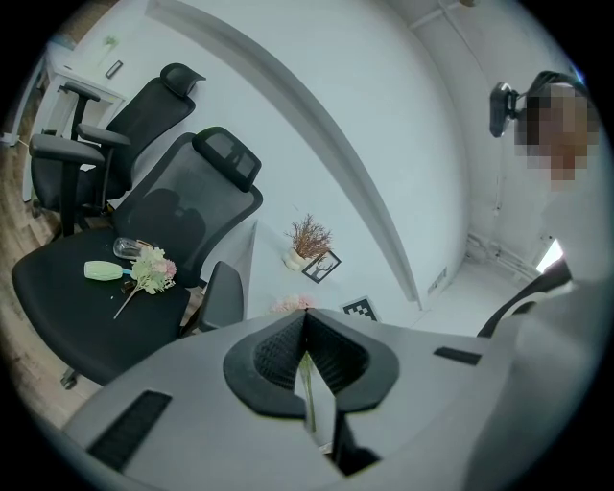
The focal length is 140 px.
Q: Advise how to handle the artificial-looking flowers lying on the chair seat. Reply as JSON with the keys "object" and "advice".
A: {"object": "flowers", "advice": "Grip them gently by the stem and avoid squeezing the petals."}
Q: is the spot at pixel (x=397, y=151) further away than 35 cm from cam
(yes/no)
A: yes
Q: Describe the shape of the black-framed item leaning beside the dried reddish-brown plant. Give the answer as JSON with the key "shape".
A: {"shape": "rectangular"}
Q: Find the distance between the walls located at (x=384, y=126) and the camera. Report lengths in cm. No need to be exact. Reply in plain English.
A: About 73 cm from the camera.
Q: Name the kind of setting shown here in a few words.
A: An indoor, office-like room
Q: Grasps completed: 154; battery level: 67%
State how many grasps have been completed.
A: The number of grasps completed is 154.
